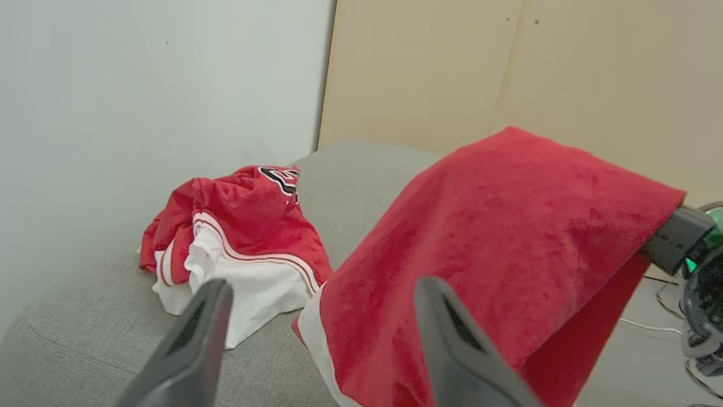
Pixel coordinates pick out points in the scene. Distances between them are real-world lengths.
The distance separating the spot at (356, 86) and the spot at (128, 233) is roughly 0.89 m.
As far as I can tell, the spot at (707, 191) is 1.30 m from the camera.
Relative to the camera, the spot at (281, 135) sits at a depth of 1.36 m.
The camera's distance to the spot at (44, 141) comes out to 0.61 m.
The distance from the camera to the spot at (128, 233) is 0.81 m.
